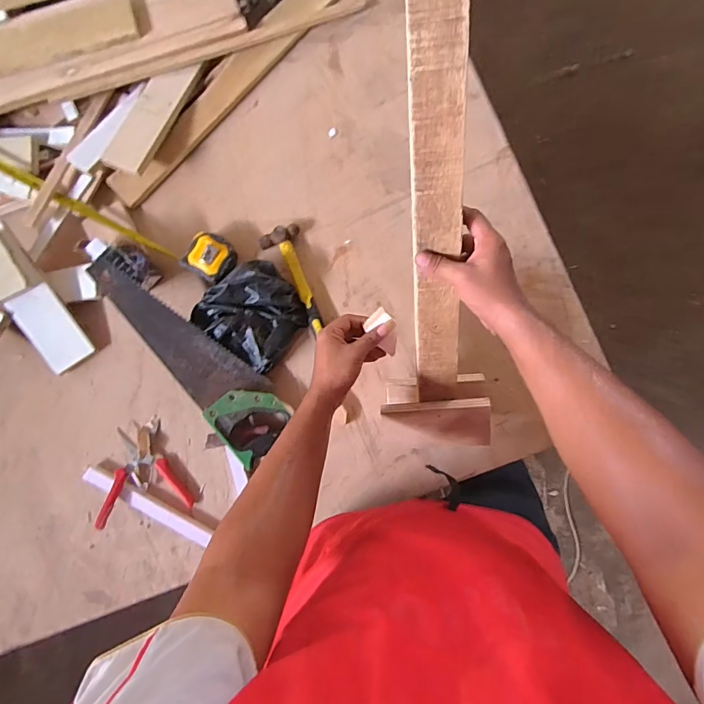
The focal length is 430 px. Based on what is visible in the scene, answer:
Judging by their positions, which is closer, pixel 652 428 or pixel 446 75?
pixel 652 428

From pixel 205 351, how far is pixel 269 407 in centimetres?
14.4

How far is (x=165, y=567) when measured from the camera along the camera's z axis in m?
0.730

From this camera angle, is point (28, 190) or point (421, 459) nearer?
point (421, 459)

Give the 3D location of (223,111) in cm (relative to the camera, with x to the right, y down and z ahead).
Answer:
(-24.1, -45.1, 80.5)

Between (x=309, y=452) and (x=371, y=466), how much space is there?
0.252 metres

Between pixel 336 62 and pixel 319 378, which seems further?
pixel 336 62

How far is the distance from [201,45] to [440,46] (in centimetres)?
61.9

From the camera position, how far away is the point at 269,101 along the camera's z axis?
0.806 meters

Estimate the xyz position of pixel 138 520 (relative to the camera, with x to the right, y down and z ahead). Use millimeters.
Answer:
(-369, 293, 745)

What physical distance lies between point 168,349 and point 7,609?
532 millimetres

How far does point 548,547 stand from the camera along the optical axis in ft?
1.981

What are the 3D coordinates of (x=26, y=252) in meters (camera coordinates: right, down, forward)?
(-0.575, -0.176, 0.759)

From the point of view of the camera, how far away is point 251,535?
42.2cm

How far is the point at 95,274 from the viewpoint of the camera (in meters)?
0.696

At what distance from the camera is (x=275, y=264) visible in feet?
2.515

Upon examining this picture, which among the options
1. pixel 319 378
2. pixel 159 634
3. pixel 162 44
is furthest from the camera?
pixel 162 44

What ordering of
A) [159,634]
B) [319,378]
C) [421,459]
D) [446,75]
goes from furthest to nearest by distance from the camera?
1. [421,459]
2. [319,378]
3. [446,75]
4. [159,634]

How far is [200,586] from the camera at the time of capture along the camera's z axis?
387 millimetres

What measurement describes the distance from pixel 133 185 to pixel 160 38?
277 millimetres

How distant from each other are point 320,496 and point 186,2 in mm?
922

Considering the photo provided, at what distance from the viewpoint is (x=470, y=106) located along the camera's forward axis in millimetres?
787

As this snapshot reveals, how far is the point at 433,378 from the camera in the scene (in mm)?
606
